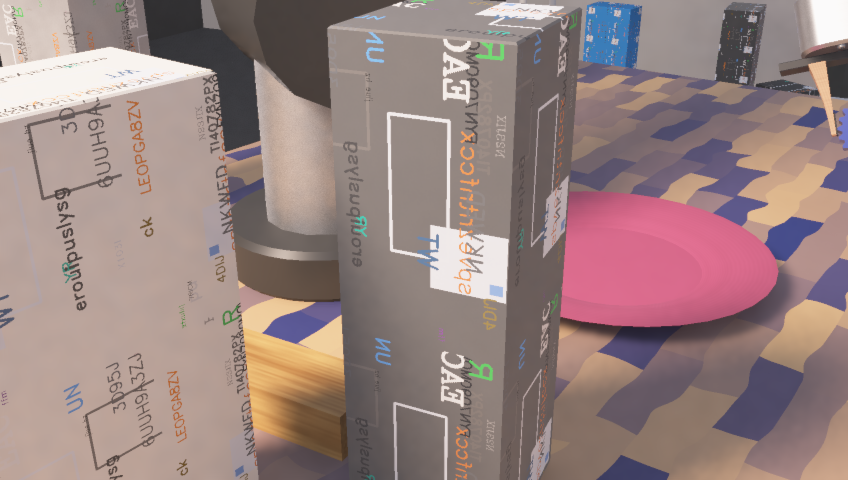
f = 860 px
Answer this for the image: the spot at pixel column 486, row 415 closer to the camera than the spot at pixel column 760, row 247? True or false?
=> True.
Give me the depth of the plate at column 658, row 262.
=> Approximately 58.5 cm.
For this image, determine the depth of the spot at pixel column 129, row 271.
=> Approximately 27.6 cm.
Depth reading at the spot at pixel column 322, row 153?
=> Approximately 53.1 cm.
